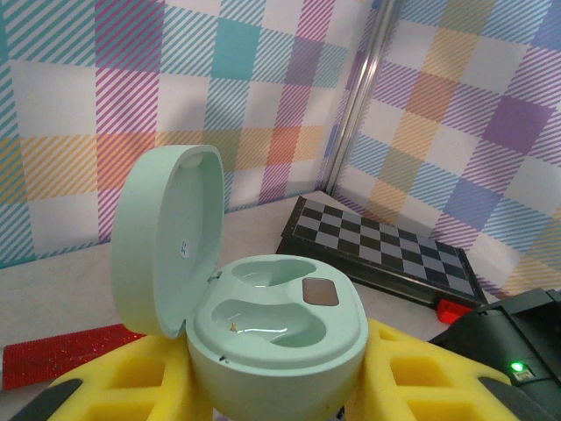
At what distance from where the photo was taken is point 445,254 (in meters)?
0.670

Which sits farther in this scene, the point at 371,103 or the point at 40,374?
the point at 371,103

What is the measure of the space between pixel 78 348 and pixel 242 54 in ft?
1.584

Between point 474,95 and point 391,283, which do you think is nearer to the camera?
point 391,283

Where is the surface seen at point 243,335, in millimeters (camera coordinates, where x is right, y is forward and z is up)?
(-6, 66, -24)

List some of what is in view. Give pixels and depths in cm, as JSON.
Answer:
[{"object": "green case", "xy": [277, 324], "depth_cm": 7.6}, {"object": "black housing", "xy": [517, 364], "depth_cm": 17.2}]

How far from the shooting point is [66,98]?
423mm

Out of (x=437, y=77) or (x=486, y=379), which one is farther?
(x=437, y=77)

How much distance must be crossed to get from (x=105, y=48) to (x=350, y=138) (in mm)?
613

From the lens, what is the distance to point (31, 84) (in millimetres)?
392

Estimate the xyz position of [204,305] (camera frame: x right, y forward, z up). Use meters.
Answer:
(-0.016, 0.077, -0.021)

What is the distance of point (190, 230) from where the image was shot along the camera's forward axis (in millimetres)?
94

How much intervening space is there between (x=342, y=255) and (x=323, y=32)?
441 millimetres

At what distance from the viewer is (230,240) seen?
616 millimetres

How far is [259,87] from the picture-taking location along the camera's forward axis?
632 mm

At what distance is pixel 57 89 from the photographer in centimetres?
41.1

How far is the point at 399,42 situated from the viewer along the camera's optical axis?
0.769m

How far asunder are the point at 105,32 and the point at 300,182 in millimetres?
555
